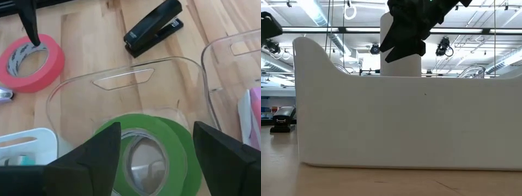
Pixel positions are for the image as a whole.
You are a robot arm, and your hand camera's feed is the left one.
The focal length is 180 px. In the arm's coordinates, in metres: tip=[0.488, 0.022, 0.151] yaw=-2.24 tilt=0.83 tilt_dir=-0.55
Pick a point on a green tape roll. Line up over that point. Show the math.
Green tape roll: pixel (144, 148)
Going straight down, the gripper lands at: (162, 161)
Error right in the image ≈ -0.027 m
Error up in the image ≈ 0.020 m
Image right, in the arm's axes = (cos(yaw), sin(yaw)) = (cos(-2.24), sin(-2.24)) = (-0.620, -0.784)
Image up, in the arm's axes = (-sin(yaw), cos(yaw)) = (0.784, -0.620)
Move = error right × image right + error up × image up = -0.027 × (-0.620, -0.784) + 0.020 × (0.784, -0.620) = (0.032, 0.009) m
Goal = tip + move = (0.488, 0.022) + (0.032, 0.009) = (0.520, 0.031) m
Length of the move = √(0.032² + 0.009²) = 0.033 m
Lined up before moving (within 0.02 m)? 0.033 ≥ 0.02, so no
